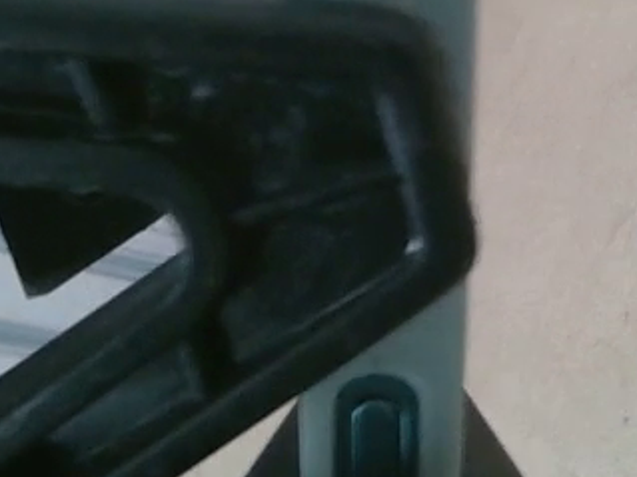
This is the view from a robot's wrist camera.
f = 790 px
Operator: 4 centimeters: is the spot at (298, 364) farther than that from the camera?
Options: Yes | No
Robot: Yes
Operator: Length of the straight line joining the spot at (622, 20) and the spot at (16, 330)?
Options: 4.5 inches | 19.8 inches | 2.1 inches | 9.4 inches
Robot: 19.8 inches
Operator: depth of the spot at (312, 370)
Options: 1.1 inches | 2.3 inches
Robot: 2.3 inches
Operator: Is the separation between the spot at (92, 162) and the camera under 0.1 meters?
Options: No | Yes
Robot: Yes
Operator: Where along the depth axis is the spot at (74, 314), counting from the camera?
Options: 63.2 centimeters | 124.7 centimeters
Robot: 63.2 centimeters
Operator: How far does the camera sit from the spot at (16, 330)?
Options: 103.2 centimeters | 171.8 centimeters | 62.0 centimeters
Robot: 62.0 centimeters
